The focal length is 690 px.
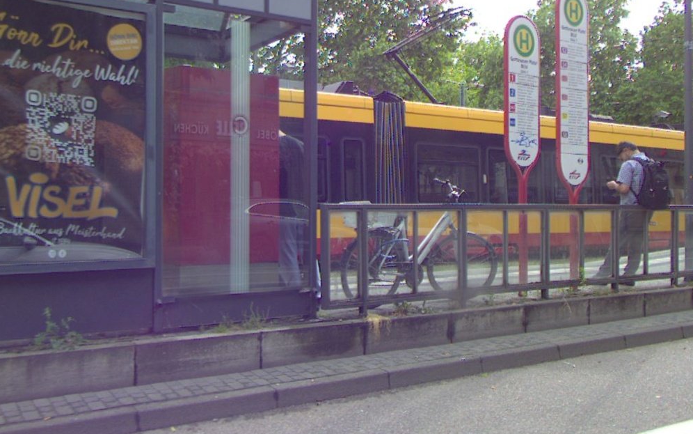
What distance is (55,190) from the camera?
456 centimetres

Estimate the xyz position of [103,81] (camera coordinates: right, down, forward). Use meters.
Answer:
(-1.74, -0.92, 4.73)

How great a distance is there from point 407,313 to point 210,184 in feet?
6.84

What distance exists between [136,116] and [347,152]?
343 inches

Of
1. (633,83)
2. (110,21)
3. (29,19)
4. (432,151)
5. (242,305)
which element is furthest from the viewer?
(633,83)

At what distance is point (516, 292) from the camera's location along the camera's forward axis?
7282 mm

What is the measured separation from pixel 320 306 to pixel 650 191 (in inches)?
179

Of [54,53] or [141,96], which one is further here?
[141,96]

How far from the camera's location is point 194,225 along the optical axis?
5362mm

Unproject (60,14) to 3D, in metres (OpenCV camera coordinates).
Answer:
(-1.98, -1.35, 4.53)

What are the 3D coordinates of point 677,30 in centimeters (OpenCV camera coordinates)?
(426, -233, 929)

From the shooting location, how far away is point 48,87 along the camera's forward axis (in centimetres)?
454

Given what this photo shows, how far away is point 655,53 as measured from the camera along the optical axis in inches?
2401

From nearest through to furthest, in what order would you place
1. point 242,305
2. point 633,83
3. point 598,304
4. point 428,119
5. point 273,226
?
point 242,305 → point 273,226 → point 598,304 → point 428,119 → point 633,83

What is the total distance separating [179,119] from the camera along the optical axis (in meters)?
5.26

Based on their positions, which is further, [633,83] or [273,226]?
[633,83]

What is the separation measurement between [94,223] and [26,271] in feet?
1.96

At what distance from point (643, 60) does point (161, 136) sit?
64096 millimetres

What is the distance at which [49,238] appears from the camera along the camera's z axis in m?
4.59

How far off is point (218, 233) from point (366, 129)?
814 cm

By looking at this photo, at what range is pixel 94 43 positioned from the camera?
466cm

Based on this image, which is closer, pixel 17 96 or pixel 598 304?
pixel 17 96

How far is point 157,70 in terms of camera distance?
207 inches
